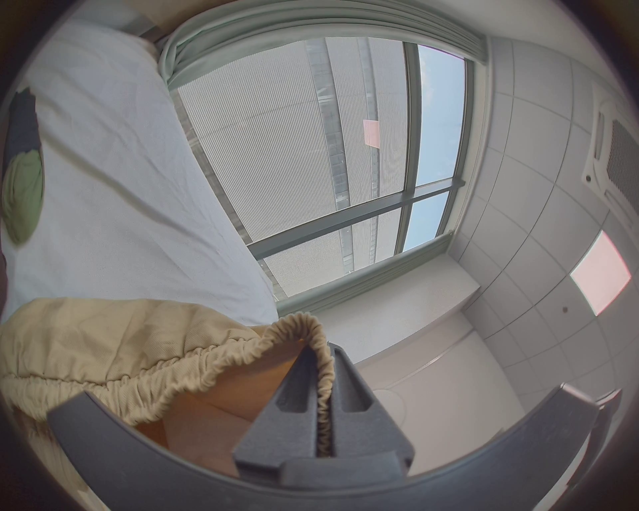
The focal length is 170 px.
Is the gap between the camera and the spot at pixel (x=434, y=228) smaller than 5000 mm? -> yes
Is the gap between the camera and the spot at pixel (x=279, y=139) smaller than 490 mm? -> no
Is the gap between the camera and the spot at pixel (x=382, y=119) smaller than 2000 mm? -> yes
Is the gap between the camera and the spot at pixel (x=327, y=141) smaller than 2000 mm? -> yes
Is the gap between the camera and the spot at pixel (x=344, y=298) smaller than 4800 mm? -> yes
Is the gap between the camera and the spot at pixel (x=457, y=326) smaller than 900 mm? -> no
